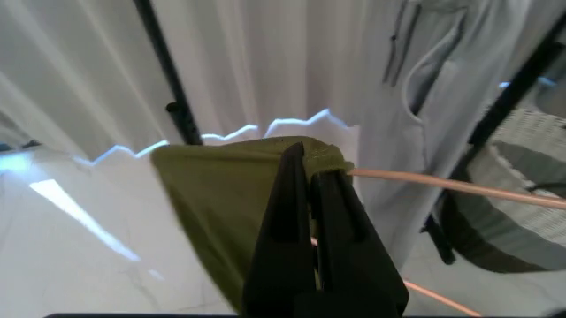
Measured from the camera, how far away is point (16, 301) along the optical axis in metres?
1.012

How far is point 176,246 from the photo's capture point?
111.3cm

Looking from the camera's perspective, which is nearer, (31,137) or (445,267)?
(445,267)

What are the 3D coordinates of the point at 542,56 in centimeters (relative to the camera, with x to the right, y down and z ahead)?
(52.2, -20.9, 56.7)

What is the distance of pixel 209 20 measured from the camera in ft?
3.278

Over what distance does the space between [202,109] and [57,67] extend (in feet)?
1.770

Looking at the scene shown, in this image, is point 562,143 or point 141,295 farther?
point 141,295

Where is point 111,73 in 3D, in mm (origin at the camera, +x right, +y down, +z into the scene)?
(-641, -328, 1075)

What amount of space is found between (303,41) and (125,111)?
2.625ft

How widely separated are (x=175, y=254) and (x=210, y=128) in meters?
0.609

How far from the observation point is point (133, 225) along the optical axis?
3.834 ft

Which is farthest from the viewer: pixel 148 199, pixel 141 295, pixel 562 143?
pixel 148 199

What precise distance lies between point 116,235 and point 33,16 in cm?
80.0

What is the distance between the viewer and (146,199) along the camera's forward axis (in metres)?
1.236

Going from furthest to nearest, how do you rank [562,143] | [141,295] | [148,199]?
[148,199]
[141,295]
[562,143]

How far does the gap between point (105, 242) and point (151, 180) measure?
0.996 ft

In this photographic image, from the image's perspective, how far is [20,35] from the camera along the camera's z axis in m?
0.906

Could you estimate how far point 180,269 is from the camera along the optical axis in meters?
1.064

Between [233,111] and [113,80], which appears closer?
[113,80]

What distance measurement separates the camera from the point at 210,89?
1223 mm

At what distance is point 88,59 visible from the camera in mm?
1006

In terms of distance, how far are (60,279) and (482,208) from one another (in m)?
1.469

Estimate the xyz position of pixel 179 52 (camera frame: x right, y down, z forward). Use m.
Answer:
(-0.380, -0.405, 1.070)
